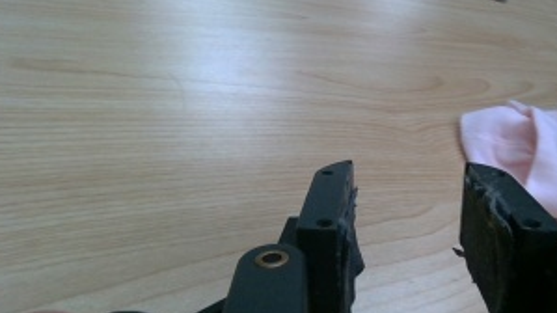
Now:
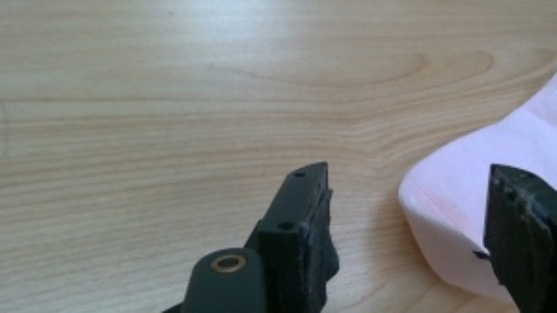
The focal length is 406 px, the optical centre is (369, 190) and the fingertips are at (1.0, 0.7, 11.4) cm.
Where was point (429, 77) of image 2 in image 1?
[445, 91]
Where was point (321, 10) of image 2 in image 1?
[364, 44]
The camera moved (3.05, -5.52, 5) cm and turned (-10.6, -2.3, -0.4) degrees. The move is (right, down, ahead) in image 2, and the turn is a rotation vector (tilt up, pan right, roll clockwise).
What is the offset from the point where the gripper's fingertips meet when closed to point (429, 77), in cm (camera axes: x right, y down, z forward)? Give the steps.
In image 1: (445, 91)
Lens distortion: small
With the camera's turn undone = (445, 91) rotated by (10.6, 2.3, 0.4) degrees = (469, 6)
Shift in y = 6 - 77 = -71 px
Pixels from centre = 6 - 190 = -184 px
Depth = (focal length * move down - pixels from centre * move ahead) / shift = (406 * (-5.52) - (-184) * 5) / (-71) = (-2241.12 - (-920)) / (-71) = -1321.12 / (-71) = 18.6 cm
Right of the camera = (x - centre x) * depth / focal length = (429 - 369) * 18.6 / 406 = 2.7 cm
Down from the camera = (y - centre y) * depth / focal length = (77 - 190) * 18.6 / 406 = -5.2 cm
From the fingertips = (right, down, depth) - fingertips = (2.7, -5.2, 18.6) - (1.0, 0.7, 11.4) = (1.7, -5.9, 7.2) cm
Would closing now pinch that exact spot? no
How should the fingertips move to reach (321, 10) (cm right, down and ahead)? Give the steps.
In image 1: (364, 44)
Lens distortion: small
With the camera's turn undone = (364, 44) rotated by (10.6, 2.3, 0.4) degrees = (382, -48)
Shift in x = 382 - 321 = 61 px
Pixels from centre = 382 - 369 = 13 px
Depth = (focal length * move right - pixels from centre * move ahead) / shift = (406 * 3.05 - 13 * 5) / 61 = (1238.3 - 65) / 61 = 1173.3 / 61 = 19.2 cm
Right of the camera = (x - centre x) * depth / focal length = (321 - 369) * 19.2 / 406 = -2.3 cm
Down from the camera = (y - centre y) * depth / focal length = (10 - 190) * 19.2 / 406 = -8.5 cm
From the fingertips = (right, down, depth) - fingertips = (-2.3, -8.5, 19.2) - (1.0, 0.7, 11.4) = (-3.3, -9.2, 7.8) cm
Would closing now pinch that exact spot? no
